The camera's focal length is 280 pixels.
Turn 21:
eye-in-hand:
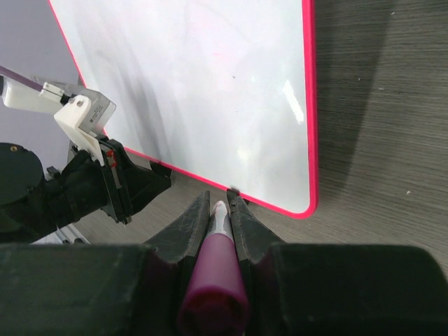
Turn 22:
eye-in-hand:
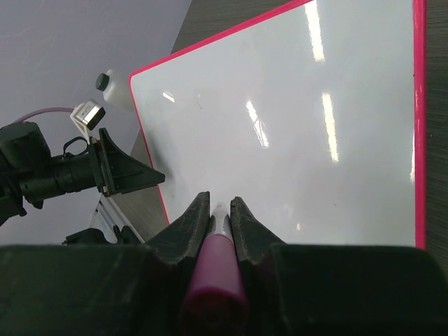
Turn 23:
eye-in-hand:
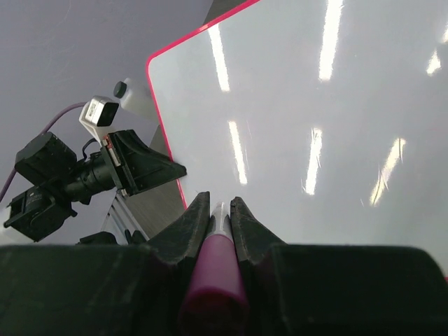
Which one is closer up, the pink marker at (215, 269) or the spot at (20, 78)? pink marker at (215, 269)
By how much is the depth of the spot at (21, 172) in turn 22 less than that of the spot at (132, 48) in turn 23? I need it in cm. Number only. 35.7
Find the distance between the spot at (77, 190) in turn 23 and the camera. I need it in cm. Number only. 43.3
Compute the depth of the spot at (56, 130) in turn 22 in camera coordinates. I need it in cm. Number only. 72.1
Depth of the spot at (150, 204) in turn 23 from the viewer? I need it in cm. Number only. 70.5
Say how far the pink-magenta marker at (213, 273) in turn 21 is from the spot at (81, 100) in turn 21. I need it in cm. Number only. 25.8
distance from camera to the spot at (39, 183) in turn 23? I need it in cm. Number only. 41.3
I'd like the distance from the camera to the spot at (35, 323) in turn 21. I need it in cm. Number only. 3.1
